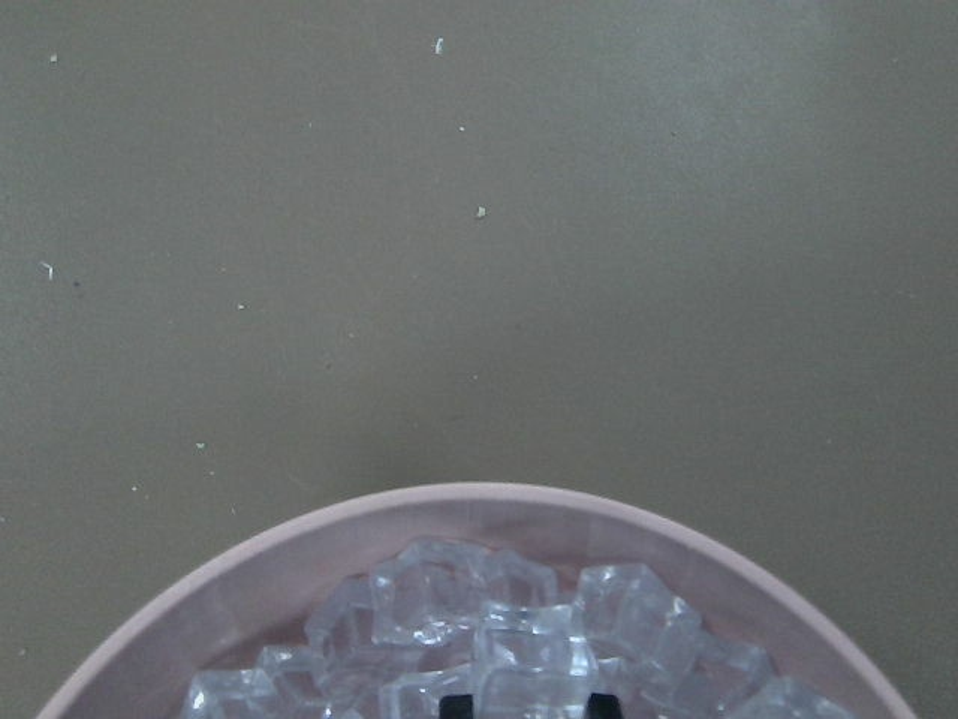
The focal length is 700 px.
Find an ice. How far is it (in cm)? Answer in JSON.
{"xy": [427, 590], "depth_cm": 17.2}
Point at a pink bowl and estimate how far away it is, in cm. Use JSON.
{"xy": [247, 598], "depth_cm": 17.9}
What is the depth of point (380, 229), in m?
0.255
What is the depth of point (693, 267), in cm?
25.6
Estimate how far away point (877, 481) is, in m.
0.241
